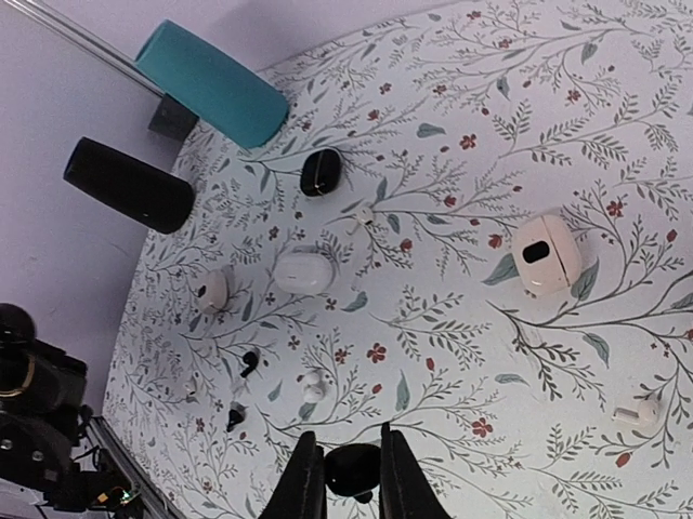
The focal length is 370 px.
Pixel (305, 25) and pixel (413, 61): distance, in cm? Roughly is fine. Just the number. 21
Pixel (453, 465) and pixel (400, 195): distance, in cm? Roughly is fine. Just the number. 23
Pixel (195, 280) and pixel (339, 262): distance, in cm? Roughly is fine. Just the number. 25
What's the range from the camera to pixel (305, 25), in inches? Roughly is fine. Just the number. 19
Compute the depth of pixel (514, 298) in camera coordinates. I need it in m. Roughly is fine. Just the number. 0.24
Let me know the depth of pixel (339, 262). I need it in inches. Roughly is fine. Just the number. 14
